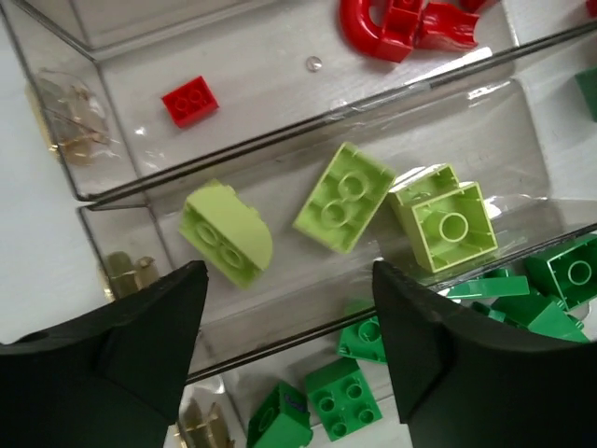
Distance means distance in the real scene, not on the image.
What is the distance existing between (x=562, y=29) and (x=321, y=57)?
13.9 cm

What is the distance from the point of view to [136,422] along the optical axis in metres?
0.090

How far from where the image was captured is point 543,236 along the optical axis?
0.163m

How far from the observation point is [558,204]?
211mm

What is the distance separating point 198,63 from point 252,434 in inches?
7.87

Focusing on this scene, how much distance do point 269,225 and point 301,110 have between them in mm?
65

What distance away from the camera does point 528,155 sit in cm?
20.9

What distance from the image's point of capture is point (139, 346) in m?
0.092

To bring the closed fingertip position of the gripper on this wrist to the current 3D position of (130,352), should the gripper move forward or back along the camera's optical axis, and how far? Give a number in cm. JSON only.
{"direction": "back", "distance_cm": 6.2}

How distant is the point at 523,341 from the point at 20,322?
0.785 feet

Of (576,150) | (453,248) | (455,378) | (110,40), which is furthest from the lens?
(576,150)

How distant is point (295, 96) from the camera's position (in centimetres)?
19.8

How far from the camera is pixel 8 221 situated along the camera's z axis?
19.4 centimetres

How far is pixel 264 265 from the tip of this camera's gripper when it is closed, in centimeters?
2.4

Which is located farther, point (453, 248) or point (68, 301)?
point (68, 301)

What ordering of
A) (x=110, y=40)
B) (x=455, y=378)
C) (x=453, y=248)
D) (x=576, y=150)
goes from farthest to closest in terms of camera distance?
(x=576, y=150) > (x=110, y=40) > (x=453, y=248) > (x=455, y=378)

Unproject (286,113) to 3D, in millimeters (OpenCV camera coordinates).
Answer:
(-8, -63, 198)

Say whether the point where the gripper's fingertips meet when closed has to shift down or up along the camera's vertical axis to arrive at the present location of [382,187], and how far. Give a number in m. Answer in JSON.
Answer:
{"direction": "up", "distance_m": 0.037}

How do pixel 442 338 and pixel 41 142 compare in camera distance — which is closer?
pixel 442 338

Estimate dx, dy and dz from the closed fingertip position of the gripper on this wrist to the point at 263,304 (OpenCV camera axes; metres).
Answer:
(-0.015, 0.027, 0.057)

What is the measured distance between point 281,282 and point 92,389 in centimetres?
13.7

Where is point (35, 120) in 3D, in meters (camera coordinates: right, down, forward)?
(-0.140, -0.057, 0.191)

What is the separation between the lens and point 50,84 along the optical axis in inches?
5.50

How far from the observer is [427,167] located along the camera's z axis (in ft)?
0.674

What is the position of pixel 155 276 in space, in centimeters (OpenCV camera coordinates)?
(-6.8, 2.2, 17.0)
